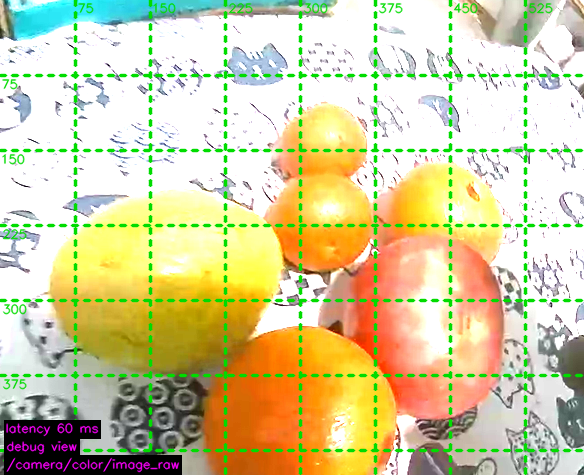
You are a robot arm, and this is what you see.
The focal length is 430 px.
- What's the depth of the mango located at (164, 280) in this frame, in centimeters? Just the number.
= 11.5
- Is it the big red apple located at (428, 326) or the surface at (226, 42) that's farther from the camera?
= surface at (226, 42)
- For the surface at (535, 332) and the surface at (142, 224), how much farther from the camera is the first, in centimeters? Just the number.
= 10.6
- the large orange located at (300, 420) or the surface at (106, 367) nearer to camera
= large orange located at (300, 420)
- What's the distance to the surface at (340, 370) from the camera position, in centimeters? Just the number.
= 12.6
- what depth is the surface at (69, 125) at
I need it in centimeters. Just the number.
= 20.0
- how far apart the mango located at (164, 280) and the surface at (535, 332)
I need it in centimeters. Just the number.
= 22.1
